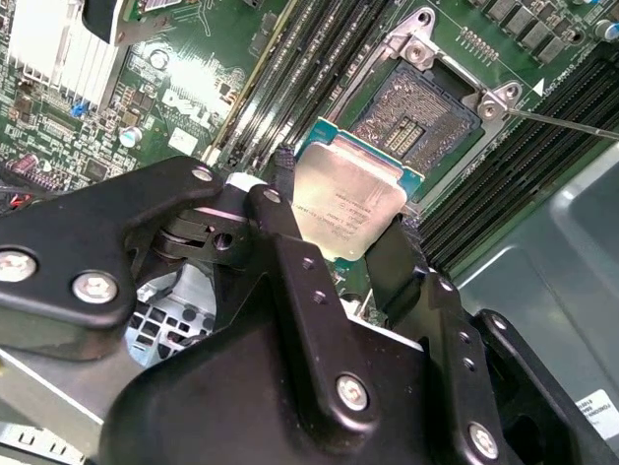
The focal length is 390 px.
estimated 3D distance, the socket at pixel (420, 107) to the spot at pixel (235, 53) (millimetres): 92
camera-to-socket at pixel (420, 107) distance (millimetres): 190
the spot at pixel (132, 99)–the spot at pixel (563, 361) distance (millimetres): 238
